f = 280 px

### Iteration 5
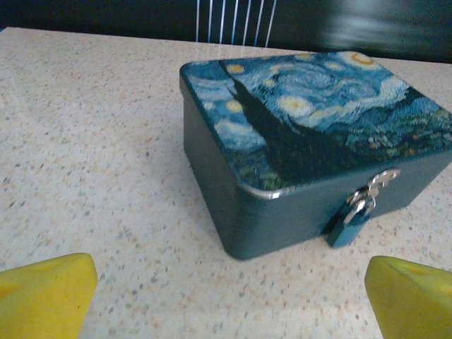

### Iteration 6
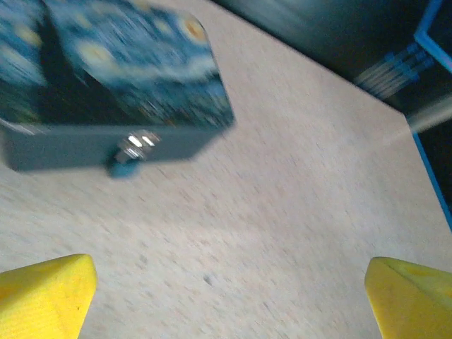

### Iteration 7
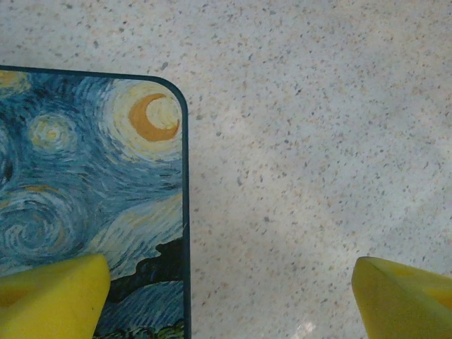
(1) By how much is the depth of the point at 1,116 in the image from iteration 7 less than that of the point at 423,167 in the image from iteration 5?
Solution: 7.4 cm.
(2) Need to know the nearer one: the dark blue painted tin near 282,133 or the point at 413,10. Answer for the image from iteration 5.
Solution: The dark blue painted tin near 282,133.

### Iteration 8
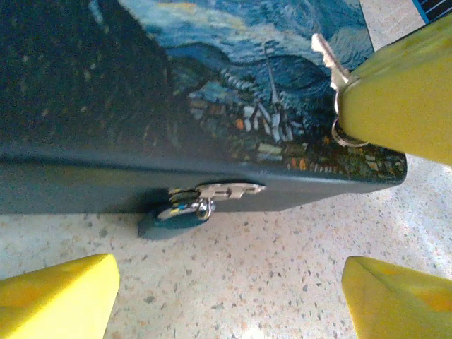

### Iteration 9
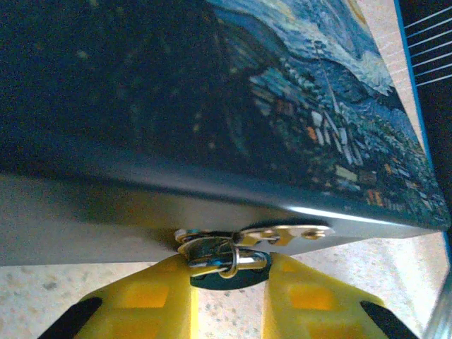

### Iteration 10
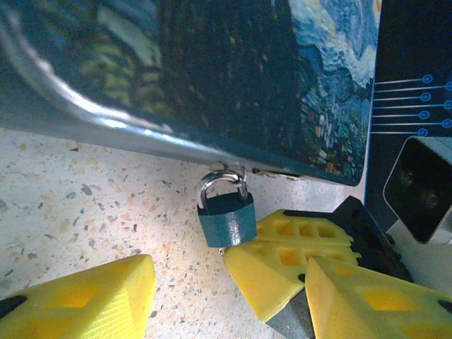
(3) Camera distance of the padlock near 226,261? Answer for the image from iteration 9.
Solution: 7.7 cm.
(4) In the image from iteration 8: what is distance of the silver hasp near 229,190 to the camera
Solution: 8.1 cm.
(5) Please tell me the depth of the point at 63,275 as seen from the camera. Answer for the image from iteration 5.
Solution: 7.7 cm.
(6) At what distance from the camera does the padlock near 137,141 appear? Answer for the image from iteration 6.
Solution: 21.0 cm.
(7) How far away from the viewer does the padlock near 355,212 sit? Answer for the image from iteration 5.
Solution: 17.0 cm.
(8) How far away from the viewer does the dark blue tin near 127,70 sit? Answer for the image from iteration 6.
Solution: 20.6 cm.
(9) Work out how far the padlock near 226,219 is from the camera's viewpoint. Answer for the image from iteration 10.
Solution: 11.6 cm.
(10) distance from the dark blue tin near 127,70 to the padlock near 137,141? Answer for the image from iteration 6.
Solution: 5.4 cm.
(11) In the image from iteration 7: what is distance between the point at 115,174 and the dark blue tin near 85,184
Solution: 1.1 cm.
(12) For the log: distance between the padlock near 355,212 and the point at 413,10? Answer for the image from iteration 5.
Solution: 42.6 cm.
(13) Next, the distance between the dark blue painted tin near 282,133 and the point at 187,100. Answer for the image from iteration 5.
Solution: 7.1 cm.
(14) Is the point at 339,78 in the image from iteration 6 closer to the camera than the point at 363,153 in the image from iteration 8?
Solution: Nope.
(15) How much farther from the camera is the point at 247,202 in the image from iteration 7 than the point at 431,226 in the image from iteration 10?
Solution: 5.9 cm.
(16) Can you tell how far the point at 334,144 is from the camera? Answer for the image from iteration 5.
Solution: 15.4 cm.
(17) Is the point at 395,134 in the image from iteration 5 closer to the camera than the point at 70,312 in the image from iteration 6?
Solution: Nope.
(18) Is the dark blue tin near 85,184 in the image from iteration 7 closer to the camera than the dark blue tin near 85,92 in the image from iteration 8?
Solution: Nope.
